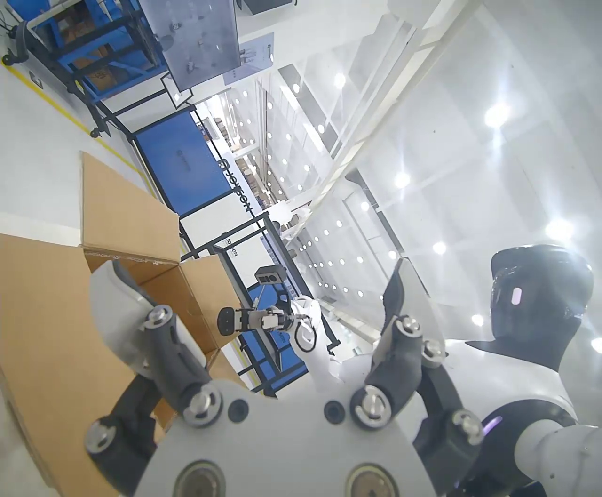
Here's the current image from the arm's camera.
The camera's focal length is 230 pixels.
point (239,257) behind point (171,36) (depth) = 1.45 meters.
depth reading for point (330,46) = 3.65 meters.
point (311,180) distance from viewpoint = 6.23 meters.
point (397,396) z distance from camera = 0.06 meters.
Distance (point (311,180), point (171,36)) = 4.67 meters.
point (313,273) range from camera = 6.97 meters.
